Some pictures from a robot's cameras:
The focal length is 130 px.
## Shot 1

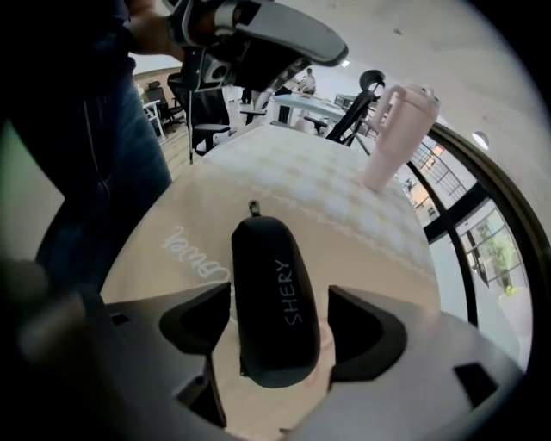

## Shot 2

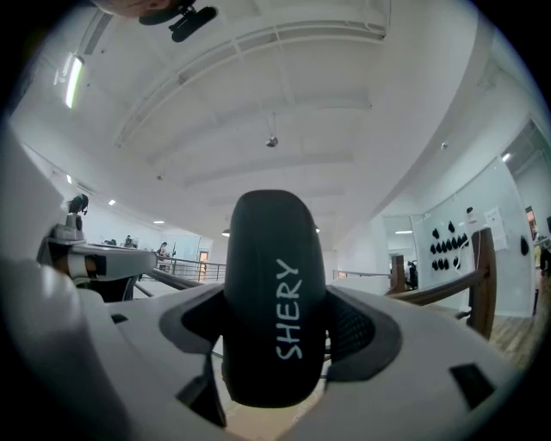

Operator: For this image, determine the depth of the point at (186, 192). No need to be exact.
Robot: It's 452 centimeters away.
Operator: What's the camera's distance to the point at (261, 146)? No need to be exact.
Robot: Approximately 290 centimeters.
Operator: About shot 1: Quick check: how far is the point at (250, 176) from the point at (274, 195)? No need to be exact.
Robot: That's roughly 7 centimeters.
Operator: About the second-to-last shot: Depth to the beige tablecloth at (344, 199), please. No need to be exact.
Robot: Roughly 25 centimeters.
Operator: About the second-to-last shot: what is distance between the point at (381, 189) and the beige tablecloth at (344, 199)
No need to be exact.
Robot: Roughly 15 centimeters.
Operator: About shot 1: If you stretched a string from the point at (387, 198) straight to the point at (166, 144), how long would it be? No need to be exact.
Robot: Close to 273 centimeters.
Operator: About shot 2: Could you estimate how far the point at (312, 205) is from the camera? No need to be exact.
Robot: Approximately 541 centimeters.
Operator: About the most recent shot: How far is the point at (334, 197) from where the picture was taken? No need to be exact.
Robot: Depth: 472 centimeters.
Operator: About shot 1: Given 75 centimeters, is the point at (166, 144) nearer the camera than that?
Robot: no
